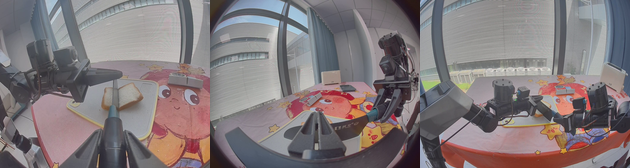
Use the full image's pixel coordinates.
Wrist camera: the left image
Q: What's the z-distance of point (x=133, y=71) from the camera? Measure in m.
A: 0.343
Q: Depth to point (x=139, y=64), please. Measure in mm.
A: 410
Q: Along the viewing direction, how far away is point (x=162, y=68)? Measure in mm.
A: 299
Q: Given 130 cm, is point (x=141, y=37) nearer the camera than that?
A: Yep
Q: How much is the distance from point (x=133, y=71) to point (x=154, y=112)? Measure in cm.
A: 24.1
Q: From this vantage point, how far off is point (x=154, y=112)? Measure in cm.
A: 13.6
